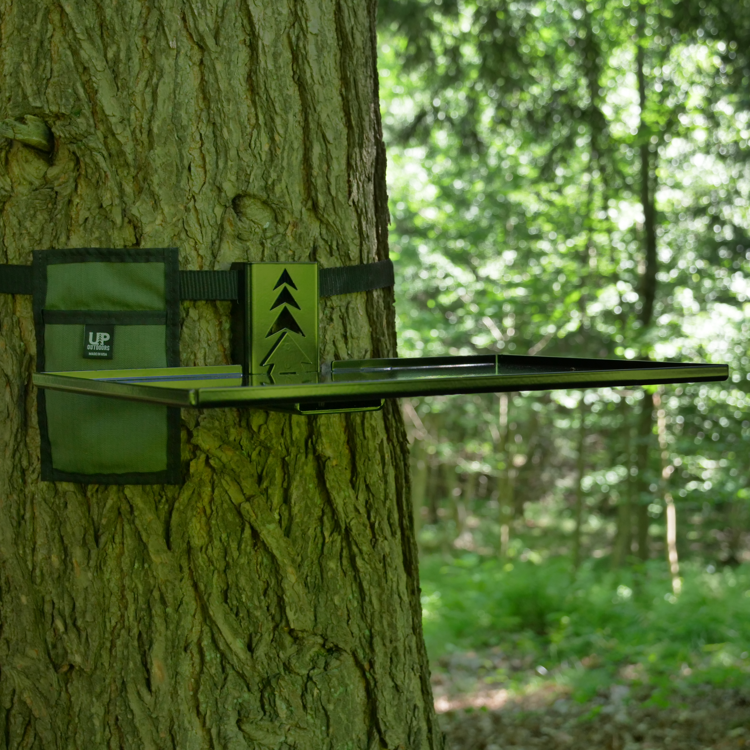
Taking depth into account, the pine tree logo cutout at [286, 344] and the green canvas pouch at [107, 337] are 0.19 m apart.
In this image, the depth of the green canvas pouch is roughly 1.21 m.
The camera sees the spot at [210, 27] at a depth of 1.22 m.
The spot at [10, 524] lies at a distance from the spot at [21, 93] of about 0.47 m.
